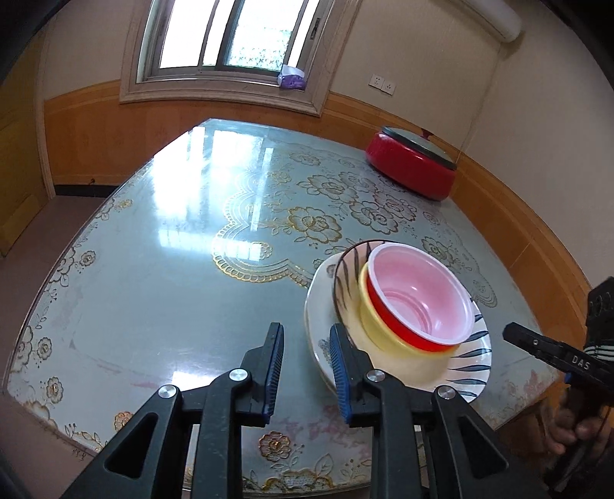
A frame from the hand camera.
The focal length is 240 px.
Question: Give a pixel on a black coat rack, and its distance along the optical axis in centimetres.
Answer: I don't see any black coat rack in this image.

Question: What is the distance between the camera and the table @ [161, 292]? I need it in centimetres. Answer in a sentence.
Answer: That's 22.3 centimeters.

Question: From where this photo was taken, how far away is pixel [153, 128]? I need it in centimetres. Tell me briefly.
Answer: Looks like 113.6 centimeters.

